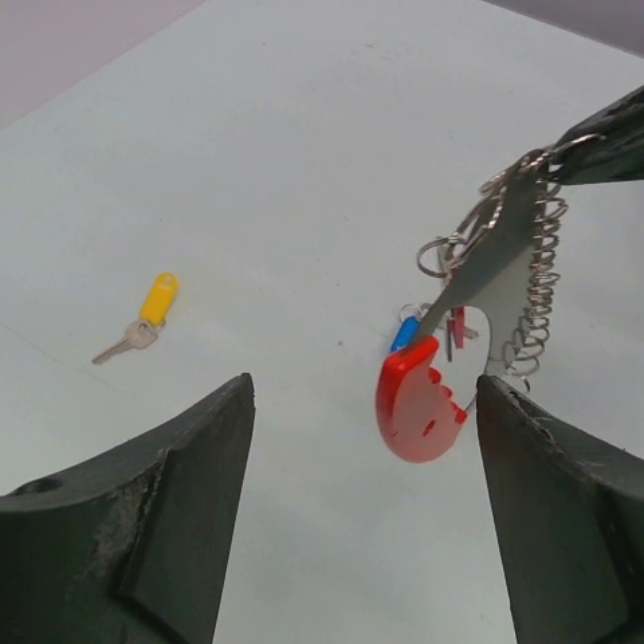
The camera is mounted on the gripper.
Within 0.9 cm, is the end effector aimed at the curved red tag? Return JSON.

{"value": false}

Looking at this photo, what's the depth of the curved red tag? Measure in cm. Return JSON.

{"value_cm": 15.8}

